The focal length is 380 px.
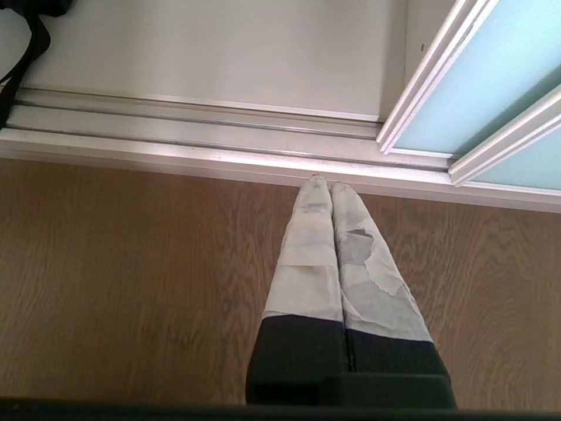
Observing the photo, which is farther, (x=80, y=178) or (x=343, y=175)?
(x=80, y=178)

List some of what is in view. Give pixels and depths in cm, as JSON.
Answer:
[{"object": "strap", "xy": [5, 82], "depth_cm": 59.1}, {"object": "door", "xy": [501, 76], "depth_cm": 34.9}, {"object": "floor", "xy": [93, 264], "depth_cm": 61.7}]

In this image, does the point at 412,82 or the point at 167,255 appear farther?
the point at 167,255

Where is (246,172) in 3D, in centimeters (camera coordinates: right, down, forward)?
(-5.4, -6.1, 61.0)

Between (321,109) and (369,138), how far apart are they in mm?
88

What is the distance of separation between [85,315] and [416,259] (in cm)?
54.4

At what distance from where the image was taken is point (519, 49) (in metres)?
0.308

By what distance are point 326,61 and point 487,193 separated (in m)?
0.329

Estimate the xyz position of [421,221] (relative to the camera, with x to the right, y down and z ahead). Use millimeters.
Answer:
(237, 18, 620)

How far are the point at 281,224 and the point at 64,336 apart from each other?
38.5cm

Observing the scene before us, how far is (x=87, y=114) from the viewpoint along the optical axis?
23.26 inches

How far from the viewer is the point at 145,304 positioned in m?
0.604

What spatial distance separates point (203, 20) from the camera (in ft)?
1.994

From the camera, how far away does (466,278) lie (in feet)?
1.985

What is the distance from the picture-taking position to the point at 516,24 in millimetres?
280

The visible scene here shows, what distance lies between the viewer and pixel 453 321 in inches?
23.38

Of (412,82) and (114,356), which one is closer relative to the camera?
(412,82)

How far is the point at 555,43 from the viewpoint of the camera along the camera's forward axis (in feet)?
0.972
